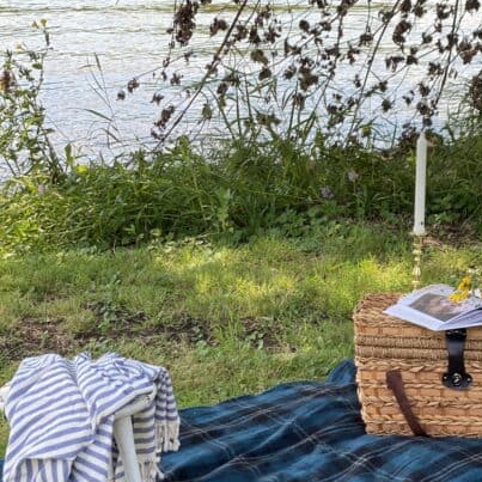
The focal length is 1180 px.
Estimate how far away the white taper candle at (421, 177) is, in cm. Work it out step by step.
Endpoints: (422, 131), (418, 237)
Real size ≈ 36.8 cm
Size in the image = √((422 - 418)² + (237 - 131)²) = 106 px
Distance = focal length · real size / size in the image = 1180 · 36.8 / 106 = 409.7 cm
